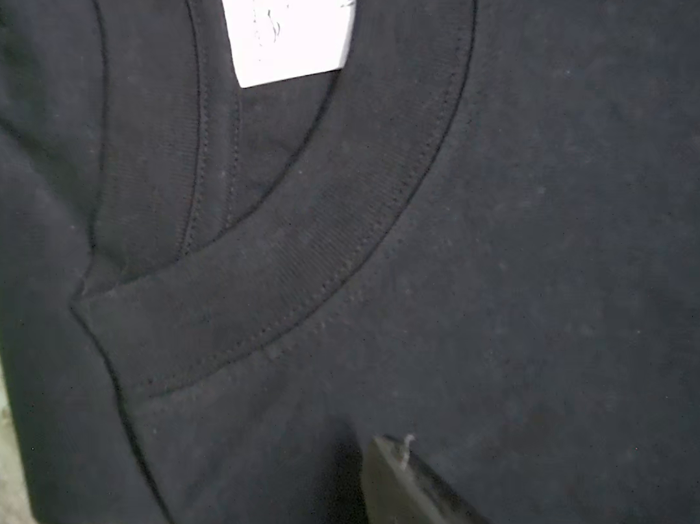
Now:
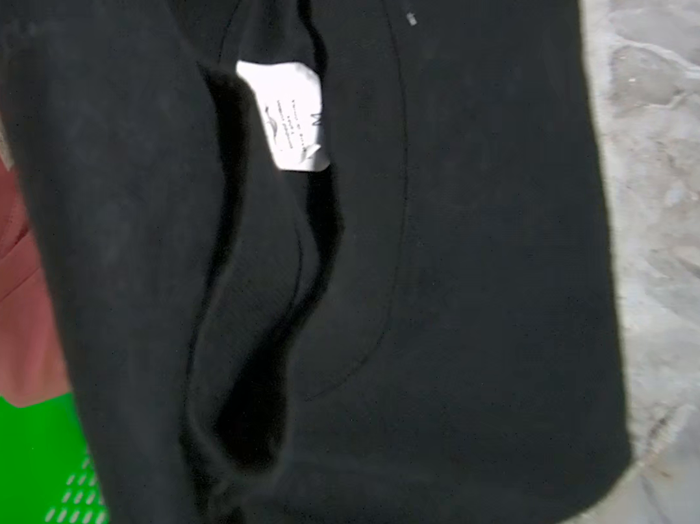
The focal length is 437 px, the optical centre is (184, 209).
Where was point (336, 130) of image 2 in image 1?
moved
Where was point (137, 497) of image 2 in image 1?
on the gripper
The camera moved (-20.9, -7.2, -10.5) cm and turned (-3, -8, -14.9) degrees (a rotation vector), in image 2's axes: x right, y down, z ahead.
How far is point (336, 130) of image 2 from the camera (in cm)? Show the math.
In image 1: it moved, so can't triangulate
Estimated depth ≈ 14.3 cm
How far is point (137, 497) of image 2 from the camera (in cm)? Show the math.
In image 1: it moves with the camera, so can't triangulate
Estimated depth ≈ 7.2 cm
